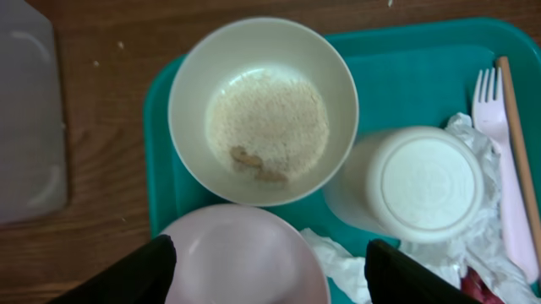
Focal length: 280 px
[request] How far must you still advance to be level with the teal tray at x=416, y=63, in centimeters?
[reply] around 15.4 centimeters
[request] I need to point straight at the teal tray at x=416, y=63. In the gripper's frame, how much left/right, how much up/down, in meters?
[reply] right 0.115 meters, then up 0.040 meters
